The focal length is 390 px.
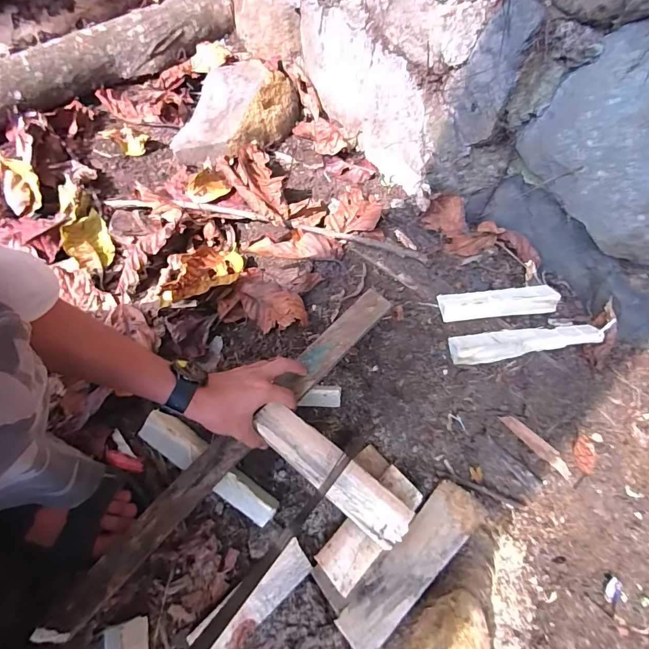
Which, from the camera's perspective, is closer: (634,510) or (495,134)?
(634,510)

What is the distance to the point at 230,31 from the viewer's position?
3.222 ft

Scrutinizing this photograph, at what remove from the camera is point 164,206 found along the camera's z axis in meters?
0.700

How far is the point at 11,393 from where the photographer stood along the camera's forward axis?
7.42 inches

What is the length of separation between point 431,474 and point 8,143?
1046mm

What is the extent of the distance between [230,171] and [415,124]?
0.360 meters

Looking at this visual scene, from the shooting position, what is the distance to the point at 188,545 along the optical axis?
489 mm

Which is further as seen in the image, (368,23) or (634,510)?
(368,23)

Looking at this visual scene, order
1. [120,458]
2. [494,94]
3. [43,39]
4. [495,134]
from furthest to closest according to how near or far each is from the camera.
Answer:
[43,39], [495,134], [494,94], [120,458]

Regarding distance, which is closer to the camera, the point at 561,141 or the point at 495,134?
the point at 561,141

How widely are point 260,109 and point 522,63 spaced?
18.91 inches

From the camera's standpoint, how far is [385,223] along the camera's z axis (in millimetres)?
757

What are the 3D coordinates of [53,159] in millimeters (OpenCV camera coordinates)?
(-562, -344, 781)

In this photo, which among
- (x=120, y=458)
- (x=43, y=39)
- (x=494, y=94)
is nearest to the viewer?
(x=120, y=458)

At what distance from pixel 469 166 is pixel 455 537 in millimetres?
584

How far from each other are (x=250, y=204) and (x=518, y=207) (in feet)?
1.569

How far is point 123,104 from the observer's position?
87.0cm

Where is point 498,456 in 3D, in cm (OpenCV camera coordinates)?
(24.6, 18.6, 56.7)

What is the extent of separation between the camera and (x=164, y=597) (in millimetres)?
469

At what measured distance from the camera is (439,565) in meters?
0.466

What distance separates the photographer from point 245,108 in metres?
0.767

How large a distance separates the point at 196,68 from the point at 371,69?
46.0cm

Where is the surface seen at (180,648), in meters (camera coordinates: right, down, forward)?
(-0.165, 0.369, 0.454)
